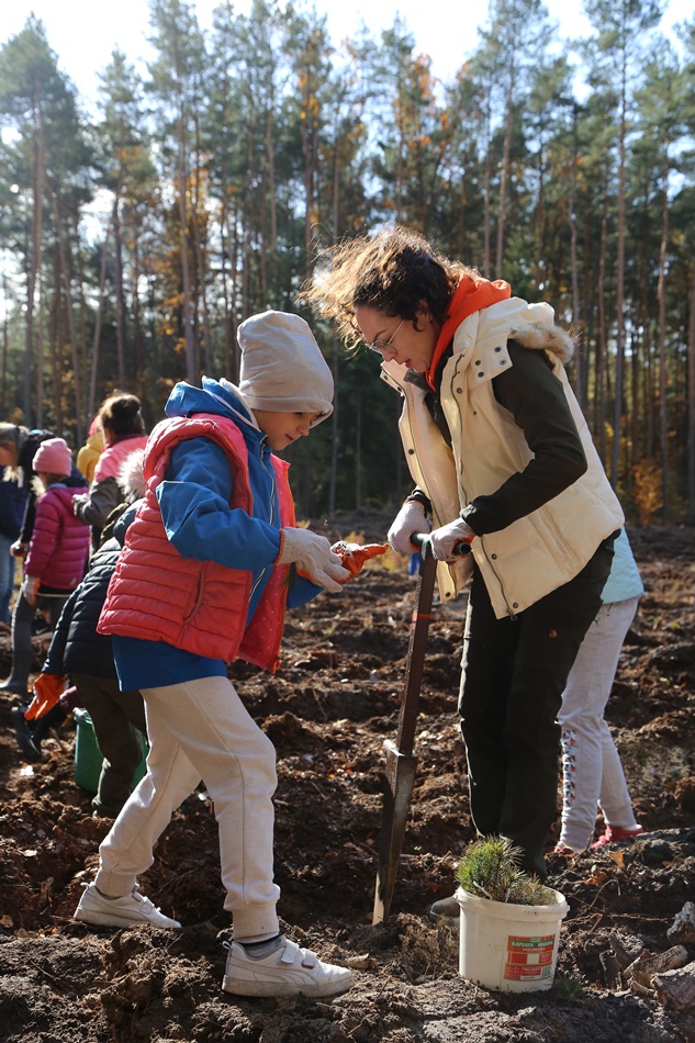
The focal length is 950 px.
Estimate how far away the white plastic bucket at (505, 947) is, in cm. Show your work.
Edges: (459, 909), (568, 909)
Actual size ≈ 26.7 cm
Apparent size = 568 - 459 = 109 px
Distance = focal length × actual size / apparent size = 950 × 26.7 / 109 = 232.7 cm
